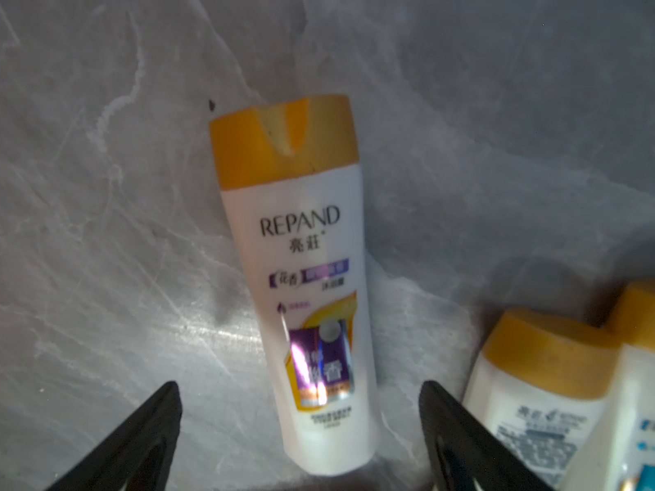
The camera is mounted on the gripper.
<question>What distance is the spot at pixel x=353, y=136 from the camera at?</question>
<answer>80 mm</answer>
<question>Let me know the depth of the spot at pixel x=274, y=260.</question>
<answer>79 mm</answer>
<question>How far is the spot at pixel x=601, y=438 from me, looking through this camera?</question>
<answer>121 mm</answer>
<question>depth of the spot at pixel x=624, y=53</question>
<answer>94 mm</answer>
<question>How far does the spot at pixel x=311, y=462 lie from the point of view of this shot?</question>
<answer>102 mm</answer>
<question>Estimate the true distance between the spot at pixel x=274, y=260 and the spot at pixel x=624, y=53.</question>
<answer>123 mm</answer>
